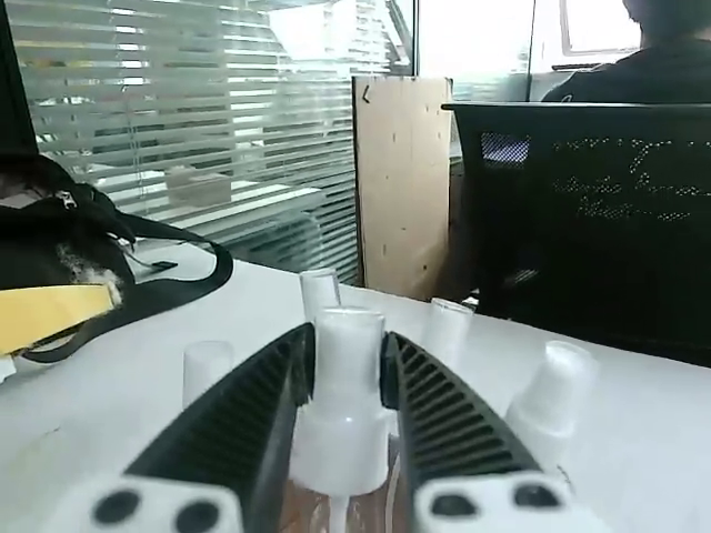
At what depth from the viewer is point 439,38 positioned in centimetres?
134.3

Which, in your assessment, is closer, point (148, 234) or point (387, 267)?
point (148, 234)

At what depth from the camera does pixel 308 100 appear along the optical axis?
108.3 centimetres

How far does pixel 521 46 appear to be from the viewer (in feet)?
5.589

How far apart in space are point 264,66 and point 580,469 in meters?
0.898

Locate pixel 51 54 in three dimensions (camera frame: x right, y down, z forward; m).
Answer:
(-0.418, -0.290, 0.712)

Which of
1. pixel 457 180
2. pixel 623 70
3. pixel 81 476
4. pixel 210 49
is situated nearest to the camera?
pixel 81 476

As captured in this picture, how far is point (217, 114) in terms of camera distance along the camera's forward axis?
92.7 cm

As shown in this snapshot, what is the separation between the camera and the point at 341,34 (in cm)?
112.1

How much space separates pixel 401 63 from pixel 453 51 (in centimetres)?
20.6

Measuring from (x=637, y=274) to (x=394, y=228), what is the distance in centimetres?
68.2

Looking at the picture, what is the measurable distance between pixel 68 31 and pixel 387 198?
25.51 inches

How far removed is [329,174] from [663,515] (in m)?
0.963

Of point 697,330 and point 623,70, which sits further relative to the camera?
point 623,70

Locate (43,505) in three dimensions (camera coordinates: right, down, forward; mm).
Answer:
(-195, 157, 323)

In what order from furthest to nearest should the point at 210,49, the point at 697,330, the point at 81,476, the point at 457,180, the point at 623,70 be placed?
the point at 457,180 > the point at 210,49 > the point at 623,70 > the point at 697,330 > the point at 81,476

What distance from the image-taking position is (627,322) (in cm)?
51.4

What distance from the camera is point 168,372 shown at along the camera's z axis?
469mm

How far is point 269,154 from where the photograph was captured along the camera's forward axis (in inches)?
40.49

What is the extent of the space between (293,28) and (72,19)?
1.389 feet

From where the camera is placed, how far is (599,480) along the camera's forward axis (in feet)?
1.013

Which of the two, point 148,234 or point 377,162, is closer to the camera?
point 148,234

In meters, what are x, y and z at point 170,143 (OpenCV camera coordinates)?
(-0.304, -0.199, 0.865)
